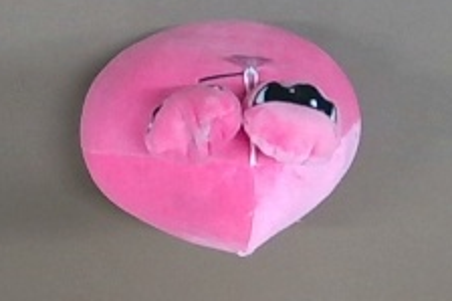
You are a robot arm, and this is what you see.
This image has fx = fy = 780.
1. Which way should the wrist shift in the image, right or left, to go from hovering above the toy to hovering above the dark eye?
right
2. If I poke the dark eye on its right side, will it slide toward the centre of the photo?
yes
